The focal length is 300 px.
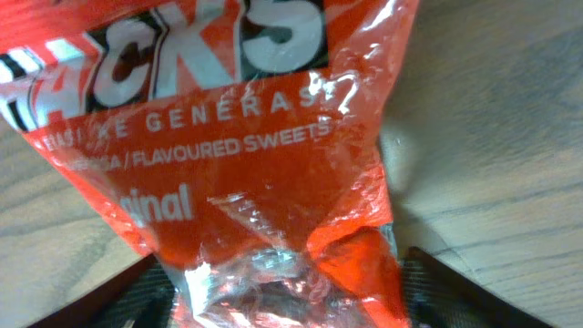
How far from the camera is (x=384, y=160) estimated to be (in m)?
0.098

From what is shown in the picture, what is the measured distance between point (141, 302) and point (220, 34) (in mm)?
69

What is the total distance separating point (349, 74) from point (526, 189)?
8.0 cm

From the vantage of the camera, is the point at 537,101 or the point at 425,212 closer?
the point at 537,101

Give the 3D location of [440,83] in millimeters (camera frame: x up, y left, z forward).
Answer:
(22, -43, 83)

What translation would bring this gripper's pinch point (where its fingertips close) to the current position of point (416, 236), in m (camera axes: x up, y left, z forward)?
(0.006, -0.051, 0.021)

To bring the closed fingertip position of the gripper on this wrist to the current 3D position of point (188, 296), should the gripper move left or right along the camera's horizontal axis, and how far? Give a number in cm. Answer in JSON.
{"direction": "left", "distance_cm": 2.8}

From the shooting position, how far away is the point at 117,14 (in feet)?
0.258

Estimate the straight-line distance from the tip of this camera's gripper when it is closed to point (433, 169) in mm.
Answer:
59

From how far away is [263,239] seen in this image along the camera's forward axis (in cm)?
7.7

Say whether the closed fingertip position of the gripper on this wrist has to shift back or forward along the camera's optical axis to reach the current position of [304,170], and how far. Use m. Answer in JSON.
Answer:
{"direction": "back", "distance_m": 0.021}

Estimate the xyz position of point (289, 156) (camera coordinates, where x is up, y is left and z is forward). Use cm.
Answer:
(0.2, 0.0, 7.2)

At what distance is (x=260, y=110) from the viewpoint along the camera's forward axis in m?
0.069

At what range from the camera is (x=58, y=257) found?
0.138 m

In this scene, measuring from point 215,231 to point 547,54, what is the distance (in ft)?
0.323

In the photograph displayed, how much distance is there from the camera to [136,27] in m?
0.078

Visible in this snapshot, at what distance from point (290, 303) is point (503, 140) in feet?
0.269

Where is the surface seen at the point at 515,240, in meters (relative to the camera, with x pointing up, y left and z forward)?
(-0.030, -0.088, 0.114)

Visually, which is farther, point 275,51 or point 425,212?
point 425,212

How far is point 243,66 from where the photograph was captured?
0.069 metres

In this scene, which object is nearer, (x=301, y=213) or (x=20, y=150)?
(x=301, y=213)

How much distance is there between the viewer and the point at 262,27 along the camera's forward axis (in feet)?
0.229

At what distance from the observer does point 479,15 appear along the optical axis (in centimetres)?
7.3

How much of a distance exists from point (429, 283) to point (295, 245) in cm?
3.6

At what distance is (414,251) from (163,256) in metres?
0.071
